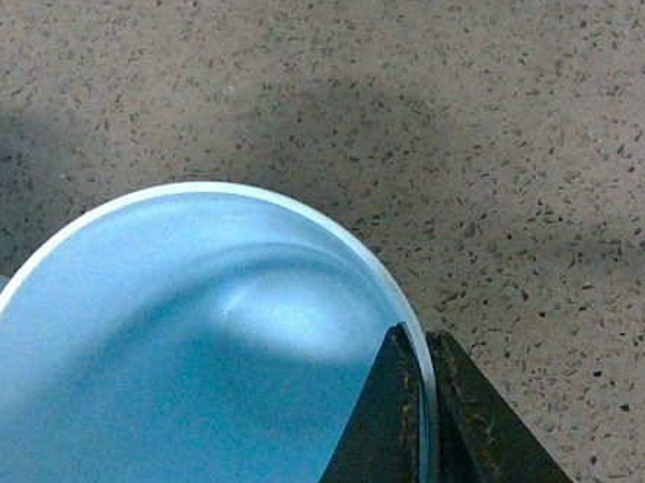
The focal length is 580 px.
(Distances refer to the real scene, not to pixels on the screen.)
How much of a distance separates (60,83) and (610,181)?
19.4 centimetres

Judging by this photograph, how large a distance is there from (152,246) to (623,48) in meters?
0.15

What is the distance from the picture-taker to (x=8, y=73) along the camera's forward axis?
0.22 m

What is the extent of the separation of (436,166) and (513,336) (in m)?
0.06

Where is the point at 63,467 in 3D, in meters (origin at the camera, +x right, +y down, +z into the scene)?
(-0.049, 0.042, 0.113)

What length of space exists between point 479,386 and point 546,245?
0.10 metres

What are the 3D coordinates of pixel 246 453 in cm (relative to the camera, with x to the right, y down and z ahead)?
(-1.9, 5.4, 15.2)

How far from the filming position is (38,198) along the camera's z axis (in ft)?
0.69

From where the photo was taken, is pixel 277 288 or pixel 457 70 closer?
pixel 277 288

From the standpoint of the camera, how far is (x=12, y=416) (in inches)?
4.18

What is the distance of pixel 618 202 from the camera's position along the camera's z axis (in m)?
0.17

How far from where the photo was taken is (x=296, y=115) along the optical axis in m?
0.19

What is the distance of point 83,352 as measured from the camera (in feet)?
0.40

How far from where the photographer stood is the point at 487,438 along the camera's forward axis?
7.2 cm

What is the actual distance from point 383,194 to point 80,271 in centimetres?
9.8

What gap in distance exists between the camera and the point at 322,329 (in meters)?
0.16

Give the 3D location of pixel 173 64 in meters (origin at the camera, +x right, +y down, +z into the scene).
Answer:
(-0.053, -0.063, 0.206)

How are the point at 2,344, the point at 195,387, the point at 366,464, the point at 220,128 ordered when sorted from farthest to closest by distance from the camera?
the point at 220,128
the point at 195,387
the point at 2,344
the point at 366,464

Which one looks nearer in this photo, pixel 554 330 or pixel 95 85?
pixel 554 330

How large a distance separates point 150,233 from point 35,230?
11.7 centimetres

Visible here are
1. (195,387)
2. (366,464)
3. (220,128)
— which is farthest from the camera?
(220,128)

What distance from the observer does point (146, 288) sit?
13.2 centimetres

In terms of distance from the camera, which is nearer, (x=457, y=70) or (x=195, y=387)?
(x=195, y=387)
